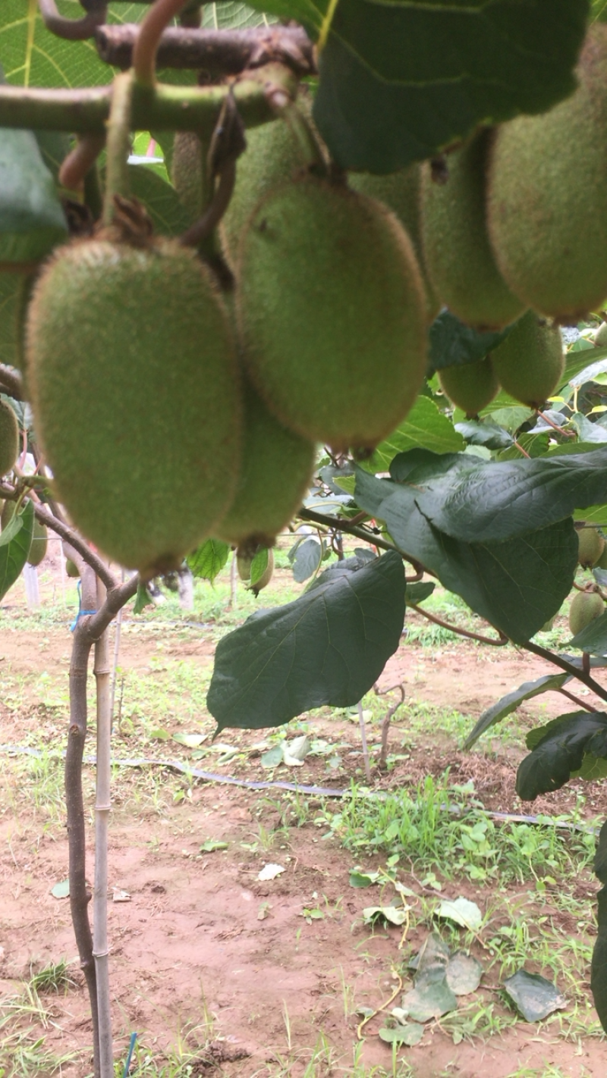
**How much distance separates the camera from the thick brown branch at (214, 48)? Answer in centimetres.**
I'd say 24.4 cm.

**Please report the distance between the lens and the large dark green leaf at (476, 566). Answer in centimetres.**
It's about 47.3 cm away.

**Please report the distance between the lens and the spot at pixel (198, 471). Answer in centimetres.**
Roughly 22.5 cm from the viewpoint.

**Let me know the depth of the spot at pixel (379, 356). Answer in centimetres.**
Depth: 23.5 cm.

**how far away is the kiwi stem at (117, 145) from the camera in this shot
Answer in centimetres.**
That's 22.4 cm.

